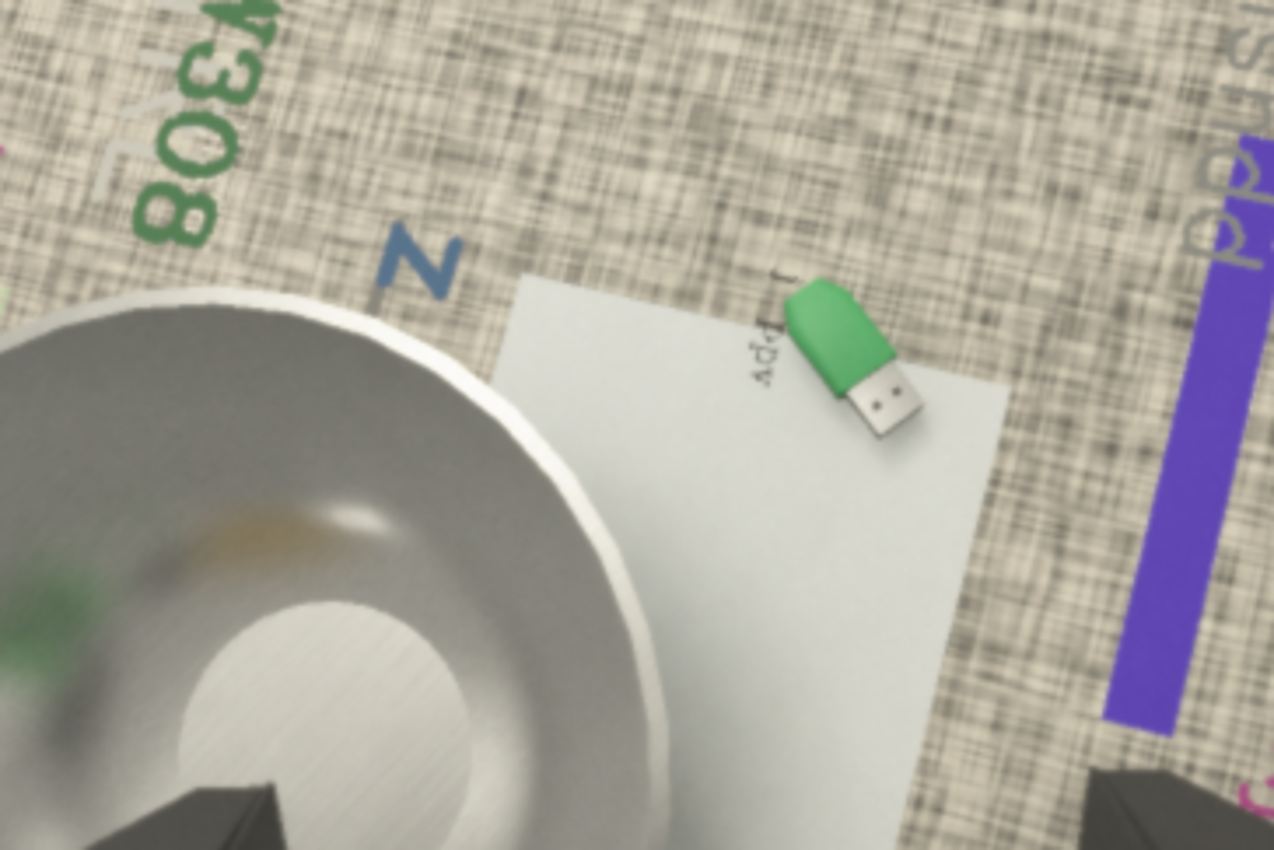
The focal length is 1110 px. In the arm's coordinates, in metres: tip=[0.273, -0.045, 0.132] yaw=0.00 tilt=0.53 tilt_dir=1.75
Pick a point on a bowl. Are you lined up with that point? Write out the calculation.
Bowl: pixel (218, 627)
Spot straight below the gripper: (741, 750)
Offset right in the image ≈ -0.115 m
Offset up in the image ≈ 0.029 m
Image right, in the arm's axes = (cos(yaw), sin(yaw)) = (cos(0.00), sin(0.00)) = (1.000, 0.000)
Image up, in the arm's axes = (-sin(yaw), cos(yaw)) = (0.000, 1.000)
Move = offset right * image right + offset up * image up = -0.115 * (1.000, 0.000) + 0.029 * (0.000, 1.000) = (-0.115, 0.029) m
Goal = tip + move = (0.273, -0.045) + (-0.115, 0.029) = (0.158, -0.016) m
Distance to move = sqrt((-0.115)^2 + 0.029^2) = 0.119 m
Lined up (within 0.02 m)? 0.119 >= 0.02, so no
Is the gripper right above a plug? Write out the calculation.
Plug: pixel (852, 355)
Spot straight below the gripper: (741, 750)
Offset right in the image ≈ 0.026 m
Offset up in the image ≈ 0.083 m
Image right, in the arm's axes = (cos(yaw), sin(yaw)) = (cos(0.00), sin(0.00)) = (1.000, 0.000)
Image up, in the arm's axes = (-sin(yaw), cos(yaw)) = (0.000, 1.000)
Move = offset right * image right + offset up * image up = 0.026 * (1.000, 0.000) + 0.083 * (0.000, 1.000) = (0.026, 0.083) m
Goal = tip + move = (0.273, -0.045) + (0.026, 0.083) = (0.299, 0.038) m
Distance to move = sqrt(0.026^2 + 0.083^2) = 0.087 m
Lined up (within 0.02 m)? 0.087 >= 0.02, so no
